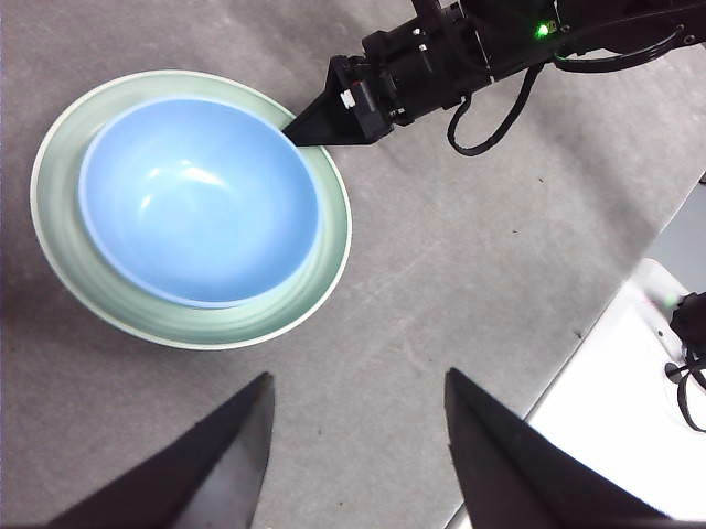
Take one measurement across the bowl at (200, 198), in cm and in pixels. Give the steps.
Actual size ≈ 14.2 cm
Edges: (78, 203), (317, 203)
Size in pixels = 317 − 78 = 239 px
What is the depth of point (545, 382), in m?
0.407
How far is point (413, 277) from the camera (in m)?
0.402
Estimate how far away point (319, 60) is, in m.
0.461
